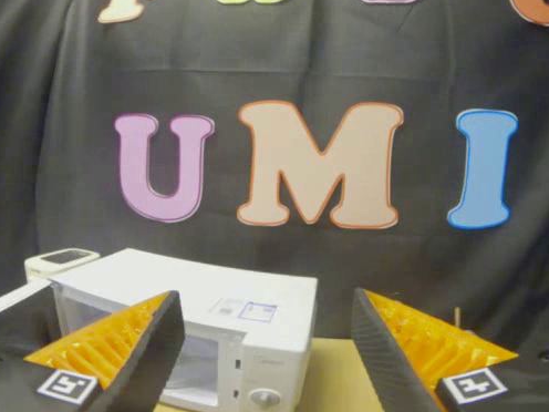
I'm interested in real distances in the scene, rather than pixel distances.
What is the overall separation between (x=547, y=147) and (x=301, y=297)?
0.69m

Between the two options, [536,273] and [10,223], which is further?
[10,223]

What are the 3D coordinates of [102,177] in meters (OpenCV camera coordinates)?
(-0.473, -0.072, 0.891)

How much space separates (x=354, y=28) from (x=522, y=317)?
98.6 centimetres

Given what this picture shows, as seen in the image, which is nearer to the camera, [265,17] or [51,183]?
[265,17]

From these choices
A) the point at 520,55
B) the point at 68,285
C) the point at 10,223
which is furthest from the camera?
the point at 10,223

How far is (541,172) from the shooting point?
0.68 metres

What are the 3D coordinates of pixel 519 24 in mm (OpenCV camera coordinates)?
(630, -478, 618)

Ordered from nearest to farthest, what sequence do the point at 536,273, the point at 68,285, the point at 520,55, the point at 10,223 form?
the point at 68,285 < the point at 520,55 < the point at 536,273 < the point at 10,223

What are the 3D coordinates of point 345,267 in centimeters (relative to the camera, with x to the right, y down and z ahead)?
(16.3, 16.5, 79.8)

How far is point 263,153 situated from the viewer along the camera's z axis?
2.591ft

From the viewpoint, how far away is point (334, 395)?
0.61m

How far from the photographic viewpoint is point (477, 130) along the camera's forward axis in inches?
27.24

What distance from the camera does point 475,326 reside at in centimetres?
78.4

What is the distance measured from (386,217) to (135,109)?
698mm

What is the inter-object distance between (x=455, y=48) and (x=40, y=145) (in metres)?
1.22

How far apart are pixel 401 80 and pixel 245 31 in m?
0.40

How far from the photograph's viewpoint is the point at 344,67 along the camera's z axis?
731 millimetres

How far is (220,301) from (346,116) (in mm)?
507

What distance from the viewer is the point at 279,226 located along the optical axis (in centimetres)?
80.9

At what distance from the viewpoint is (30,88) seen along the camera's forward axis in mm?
853

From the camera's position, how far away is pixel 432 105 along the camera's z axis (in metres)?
0.70

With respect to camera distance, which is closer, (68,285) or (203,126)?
(68,285)
